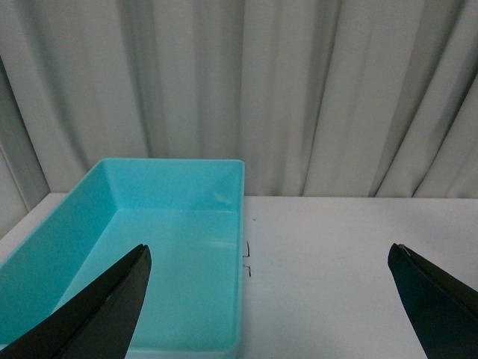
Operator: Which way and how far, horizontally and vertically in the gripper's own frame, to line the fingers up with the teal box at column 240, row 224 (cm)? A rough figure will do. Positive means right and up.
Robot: [-1, -17]
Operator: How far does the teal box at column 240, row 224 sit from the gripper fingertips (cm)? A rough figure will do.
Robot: 29
